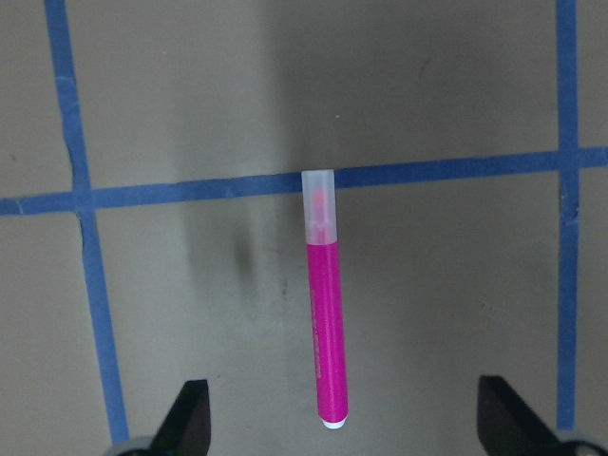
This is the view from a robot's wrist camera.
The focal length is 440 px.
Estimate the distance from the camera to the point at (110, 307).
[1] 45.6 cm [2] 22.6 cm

[2] 22.6 cm

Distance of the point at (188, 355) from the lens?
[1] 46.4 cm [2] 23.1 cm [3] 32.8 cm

[2] 23.1 cm

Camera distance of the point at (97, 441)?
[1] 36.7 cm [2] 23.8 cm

[2] 23.8 cm

